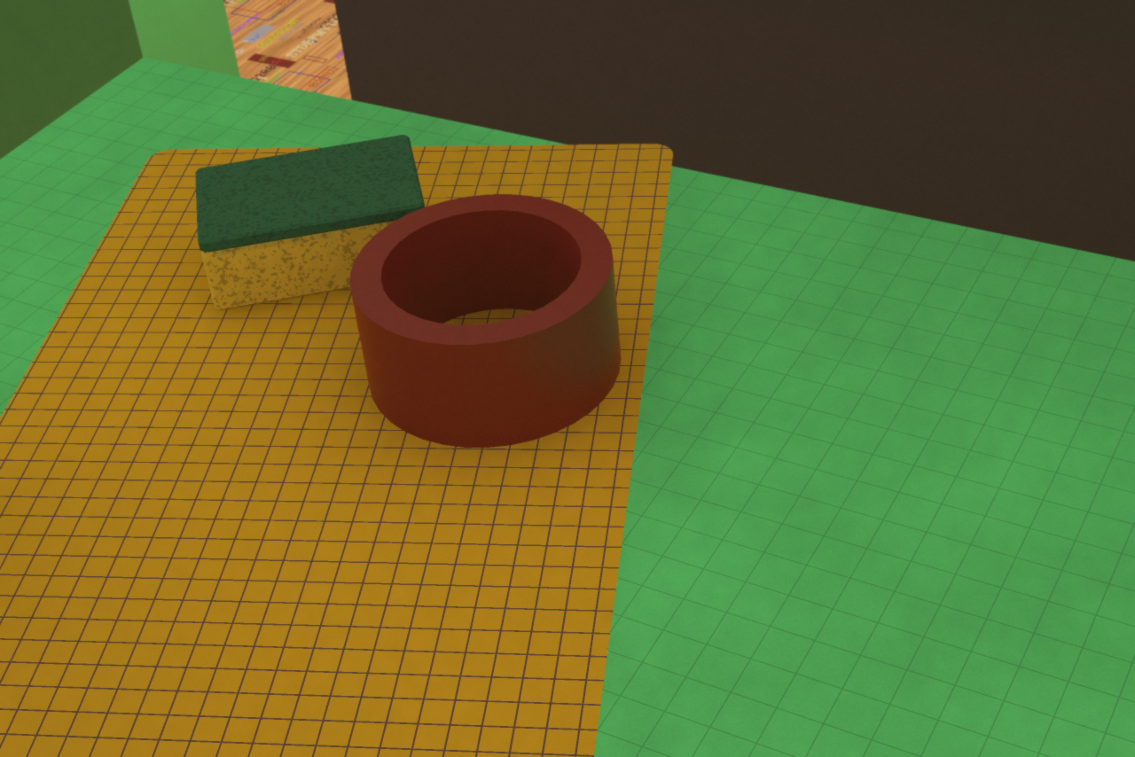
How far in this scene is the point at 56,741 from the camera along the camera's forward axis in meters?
0.563

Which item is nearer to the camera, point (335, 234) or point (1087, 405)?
point (1087, 405)

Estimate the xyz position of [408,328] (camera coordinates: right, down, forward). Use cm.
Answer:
(-5.7, -1.8, 64.1)

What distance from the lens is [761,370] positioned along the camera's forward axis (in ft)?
2.241

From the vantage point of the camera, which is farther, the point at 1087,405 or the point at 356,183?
the point at 356,183

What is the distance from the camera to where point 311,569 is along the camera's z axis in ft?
2.021

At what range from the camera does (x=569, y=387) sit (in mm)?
656

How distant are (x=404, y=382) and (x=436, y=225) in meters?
0.076

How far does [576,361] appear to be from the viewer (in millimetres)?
653

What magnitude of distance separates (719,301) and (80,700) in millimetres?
296

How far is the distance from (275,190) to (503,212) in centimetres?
11.0

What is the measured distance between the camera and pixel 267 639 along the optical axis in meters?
0.591

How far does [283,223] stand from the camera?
0.727 metres

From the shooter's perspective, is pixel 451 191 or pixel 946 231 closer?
pixel 946 231

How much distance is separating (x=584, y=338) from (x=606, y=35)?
402mm

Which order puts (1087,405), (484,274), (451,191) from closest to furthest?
(1087,405) → (484,274) → (451,191)

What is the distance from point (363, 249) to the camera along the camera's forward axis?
0.685 meters

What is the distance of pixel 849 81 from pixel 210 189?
1.209 feet

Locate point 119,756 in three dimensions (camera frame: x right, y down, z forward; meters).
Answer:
(-0.140, 0.118, 0.556)

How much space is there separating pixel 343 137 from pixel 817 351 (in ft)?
0.920

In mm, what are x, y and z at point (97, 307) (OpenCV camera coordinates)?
(-200, -30, 754)

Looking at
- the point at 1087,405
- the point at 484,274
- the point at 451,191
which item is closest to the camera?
the point at 1087,405

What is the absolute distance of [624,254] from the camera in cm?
75.3
